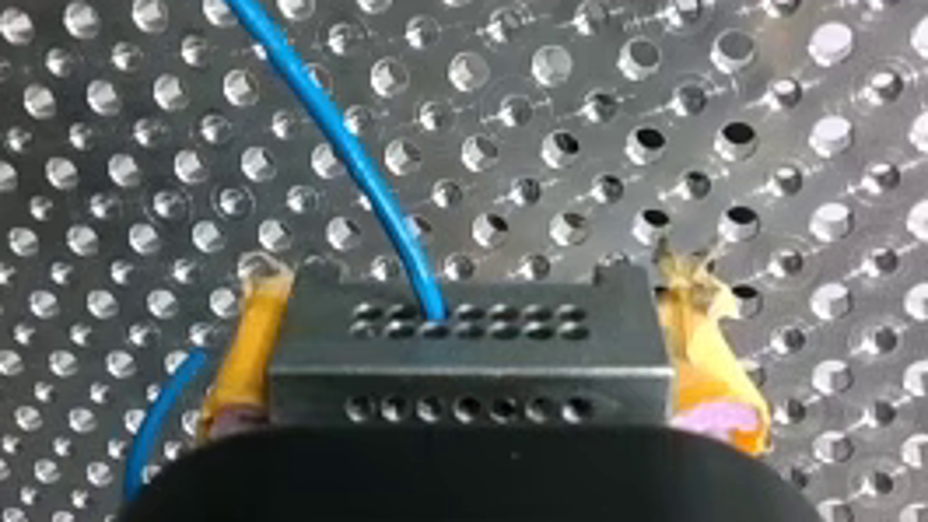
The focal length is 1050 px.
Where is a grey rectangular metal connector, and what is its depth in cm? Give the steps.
Position in the image: (544, 355)
Edges: (278, 345), (663, 345)
Span in pixels = 663 - 278 = 385 px
Actual span ≈ 4.0 cm
Distance from the camera = focal length × actual span / span in pixels = 1050 × 4.0 / 385 = 10.9 cm
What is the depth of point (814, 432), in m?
0.29
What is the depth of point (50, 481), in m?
0.37
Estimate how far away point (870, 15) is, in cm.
24.4
